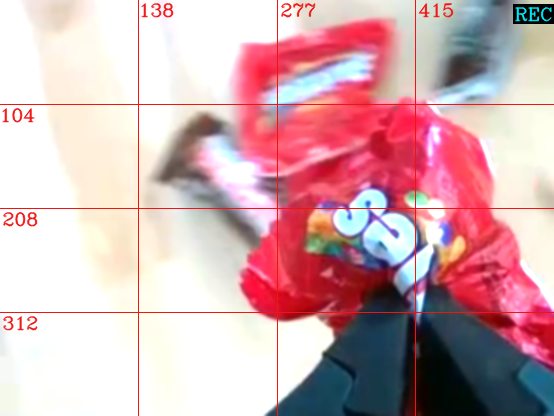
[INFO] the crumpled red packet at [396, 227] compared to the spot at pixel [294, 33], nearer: the crumpled red packet at [396, 227]
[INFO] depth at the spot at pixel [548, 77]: 25.0 centimeters
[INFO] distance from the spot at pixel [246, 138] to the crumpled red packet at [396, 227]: 17.3 centimeters
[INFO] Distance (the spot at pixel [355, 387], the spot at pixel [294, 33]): 24.5 centimeters
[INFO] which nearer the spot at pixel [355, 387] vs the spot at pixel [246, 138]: the spot at pixel [355, 387]
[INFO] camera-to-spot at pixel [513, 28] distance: 25.4 centimeters
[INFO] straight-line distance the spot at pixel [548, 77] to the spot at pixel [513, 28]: 2.9 centimeters
